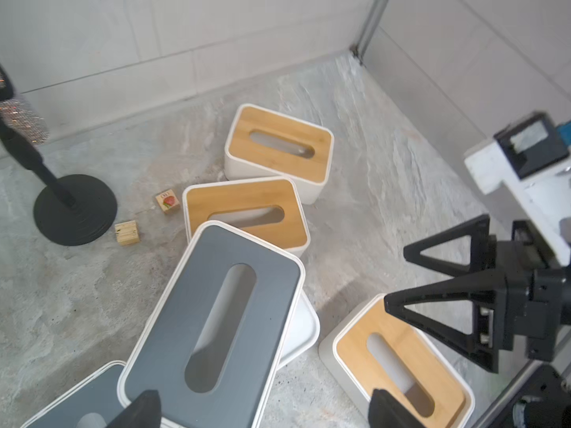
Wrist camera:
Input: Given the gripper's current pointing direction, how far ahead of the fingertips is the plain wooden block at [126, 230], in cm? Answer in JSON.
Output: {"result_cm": 30.6}
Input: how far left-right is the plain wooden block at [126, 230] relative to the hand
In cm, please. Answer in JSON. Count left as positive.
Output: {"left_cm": 21.2}
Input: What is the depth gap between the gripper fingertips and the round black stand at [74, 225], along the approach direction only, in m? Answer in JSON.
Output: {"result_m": 0.303}
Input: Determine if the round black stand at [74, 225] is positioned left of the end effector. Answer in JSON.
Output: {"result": true}
